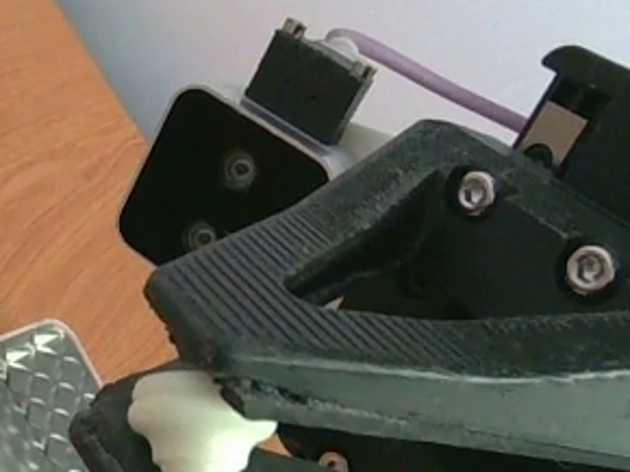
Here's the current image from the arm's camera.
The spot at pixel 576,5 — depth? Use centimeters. 58 centimeters
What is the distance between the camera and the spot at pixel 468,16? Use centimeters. 60 centimeters
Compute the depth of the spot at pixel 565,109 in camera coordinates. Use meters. 0.16 meters
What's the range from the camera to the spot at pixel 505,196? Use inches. 5 inches
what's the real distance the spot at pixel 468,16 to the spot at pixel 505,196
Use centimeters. 49 centimeters
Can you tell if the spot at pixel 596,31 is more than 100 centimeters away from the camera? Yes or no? no
